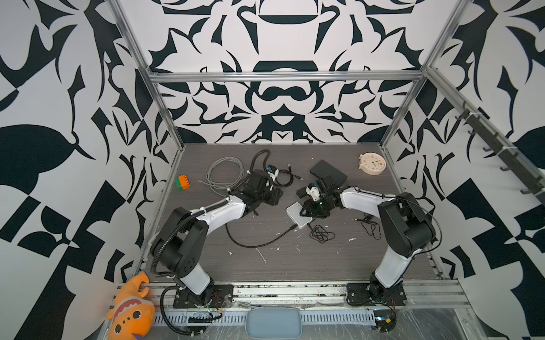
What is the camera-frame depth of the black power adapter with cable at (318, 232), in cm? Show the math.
Real size ≈ 11.1 cm
Opposite edges: (306, 226), (330, 239)
Apparent size = sqrt((330 - 306)^2 + (239 - 226)^2) = 27 px
Focal length ≈ 220 px
Depth = focal length * real size / apparent size = 220 * 11.1 / 27 = 90.4 cm
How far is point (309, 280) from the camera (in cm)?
79.4
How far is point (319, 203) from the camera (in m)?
0.838
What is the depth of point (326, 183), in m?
0.796
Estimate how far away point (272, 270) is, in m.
0.812
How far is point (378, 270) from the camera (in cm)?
65.0
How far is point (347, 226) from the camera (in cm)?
92.4
